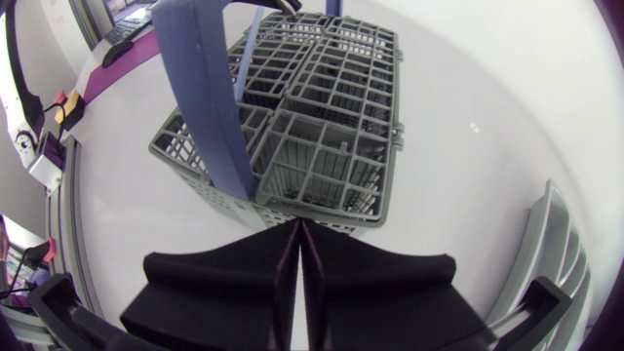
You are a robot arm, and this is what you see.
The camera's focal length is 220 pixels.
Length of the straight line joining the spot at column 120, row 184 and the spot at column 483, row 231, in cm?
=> The vector from the spot at column 120, row 184 to the spot at column 483, row 231 has a length of 49.1 cm.
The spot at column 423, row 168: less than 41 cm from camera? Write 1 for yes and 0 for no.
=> 1
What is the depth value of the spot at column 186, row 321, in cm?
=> The camera's distance to the spot at column 186, row 321 comes out to 3.0 cm.
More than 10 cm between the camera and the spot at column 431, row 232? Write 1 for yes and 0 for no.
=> 1
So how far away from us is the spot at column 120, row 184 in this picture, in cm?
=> Relative to the camera, the spot at column 120, row 184 sits at a depth of 23.6 cm.
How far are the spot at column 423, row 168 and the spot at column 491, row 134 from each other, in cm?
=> As the crow flies, the spot at column 423, row 168 to the spot at column 491, row 134 is 19.4 cm.
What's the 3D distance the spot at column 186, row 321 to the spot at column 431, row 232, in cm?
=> The distance of the spot at column 186, row 321 from the spot at column 431, row 232 is about 24.5 cm.
